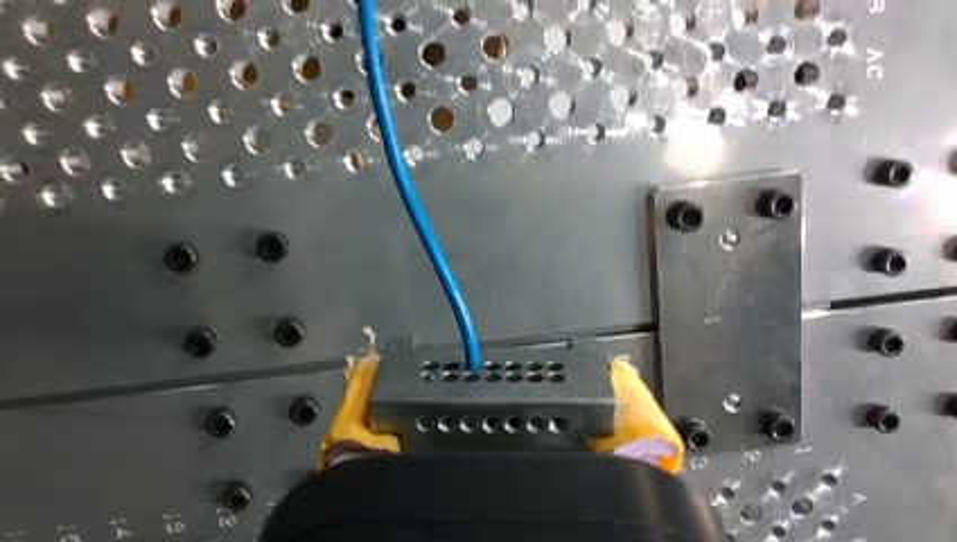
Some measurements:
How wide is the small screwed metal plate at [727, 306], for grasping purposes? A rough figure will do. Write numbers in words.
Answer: Five centimetres
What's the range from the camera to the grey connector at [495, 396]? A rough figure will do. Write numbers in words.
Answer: Eleven centimetres
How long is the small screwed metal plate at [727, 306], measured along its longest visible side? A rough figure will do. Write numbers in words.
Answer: Ten centimetres
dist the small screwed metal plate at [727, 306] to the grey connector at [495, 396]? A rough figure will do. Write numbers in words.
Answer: Sixteen centimetres
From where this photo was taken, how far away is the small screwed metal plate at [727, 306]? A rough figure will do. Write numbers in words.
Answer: Twenty-four centimetres
